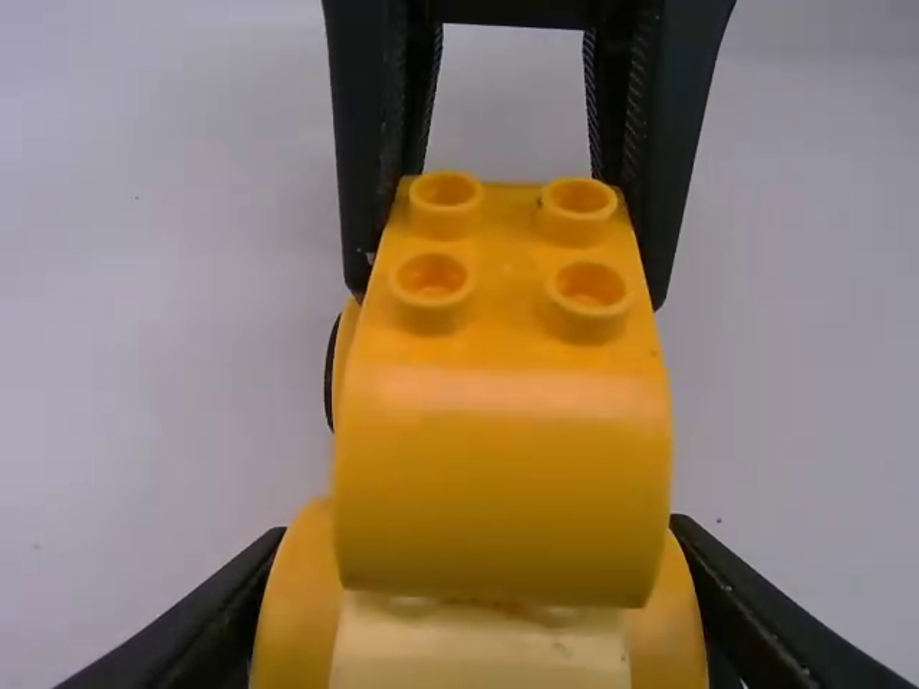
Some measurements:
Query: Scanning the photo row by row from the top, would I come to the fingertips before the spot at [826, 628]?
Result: Yes
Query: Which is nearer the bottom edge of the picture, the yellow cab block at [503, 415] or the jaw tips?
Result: The jaw tips
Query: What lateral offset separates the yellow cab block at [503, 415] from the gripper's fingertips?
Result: Right 0.3 cm
